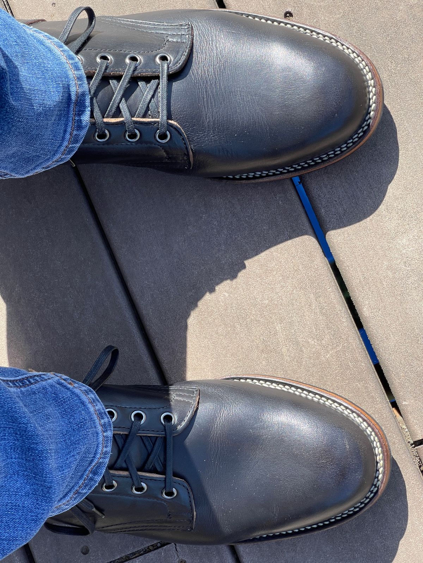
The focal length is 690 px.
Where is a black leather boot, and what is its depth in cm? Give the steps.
Location: (220, 92)
Edges: (34, 25), (380, 109)
Size in the image = √((380 - 34)² + (109 - 25)²) = 356 px
Physical size ≈ 23.5 cm
Distance from the camera = focal length × physical size / size in the image = 690 × 23.5 / 356 = 45.5 cm
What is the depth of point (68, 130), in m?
0.410
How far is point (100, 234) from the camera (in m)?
0.505
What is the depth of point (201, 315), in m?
0.498
